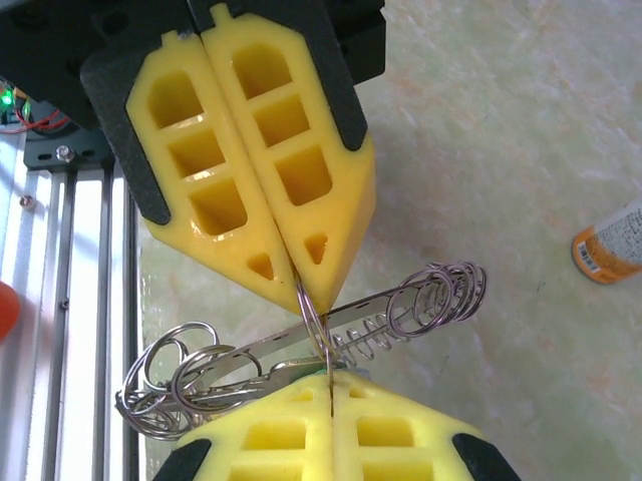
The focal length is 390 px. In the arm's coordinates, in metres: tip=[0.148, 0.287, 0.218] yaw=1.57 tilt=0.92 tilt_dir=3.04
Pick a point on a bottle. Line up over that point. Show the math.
Bottle: pixel (609, 250)
Spot straight below the gripper: (294, 426)
Gap right in the picture ≈ 0.254 m
Gap up in the picture ≈ 0.125 m
Picture right, in the arm's axes = (cos(yaw), sin(yaw)) = (cos(1.57), sin(1.57)) = (0.001, 1.000)
Picture up, in the arm's axes = (-sin(yaw), cos(yaw)) = (-1.000, 0.001)
Move = gap right × picture right + gap up × picture up = 0.254 × (0.001, 1.000) + 0.125 × (-1.000, 0.001) = (-0.125, 0.254) m
New position = tip + move = (0.148, 0.287) + (-0.125, 0.254) = (0.023, 0.541) m
Length of the move = √((-0.125)² + 0.254²) = 0.283 m
Lined up before the move (within 0.02 m)? 0.283 ≥ 0.02, so no
